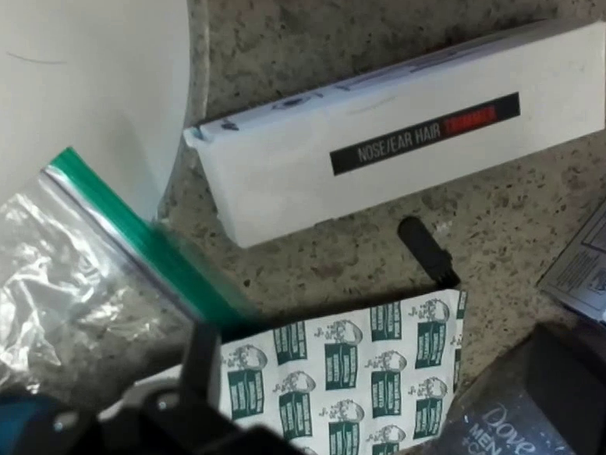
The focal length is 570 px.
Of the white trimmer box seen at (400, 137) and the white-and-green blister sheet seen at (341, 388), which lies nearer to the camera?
The white trimmer box is closest.
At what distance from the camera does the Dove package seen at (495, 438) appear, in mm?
The camera is 294 millimeters from the Dove package seen at (495, 438).
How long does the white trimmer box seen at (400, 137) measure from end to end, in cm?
Probably 15.7 centimeters.
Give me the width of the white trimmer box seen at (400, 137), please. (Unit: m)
Looks like 0.046 meters.
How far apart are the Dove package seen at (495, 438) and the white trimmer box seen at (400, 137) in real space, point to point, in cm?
The distance is about 17.4 centimeters.
